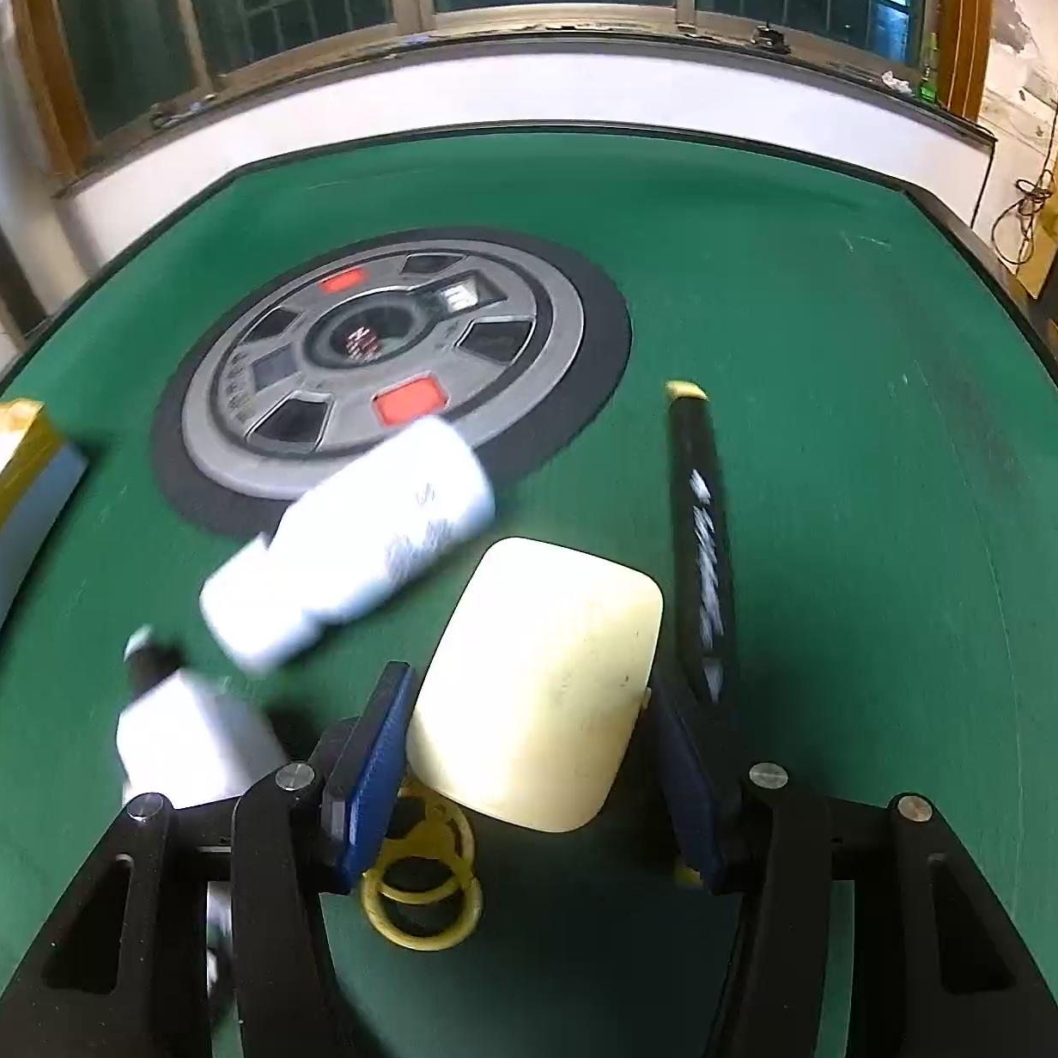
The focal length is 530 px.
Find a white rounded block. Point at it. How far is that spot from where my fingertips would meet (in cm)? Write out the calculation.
Where the fingertips would meet: pixel (528, 690), depth: about 12.9 cm
White rounded block: pixel (532, 691), depth: about 10.6 cm
Forward = object depth - fingertip depth = 10.6 - 12.9 = -2.3 cm
Right of the fingertips: about 0.1 cm
Down from the fingertips: about -0.6 cm
Straight-line distance = sqrt(forward^2 + right^2 + down^2) = sqrt((-2.3)^2 + 0.1^2 + (-0.6)^2) = 2.4 cm
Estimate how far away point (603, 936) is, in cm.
9.7
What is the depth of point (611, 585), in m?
0.118
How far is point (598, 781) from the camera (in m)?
0.101
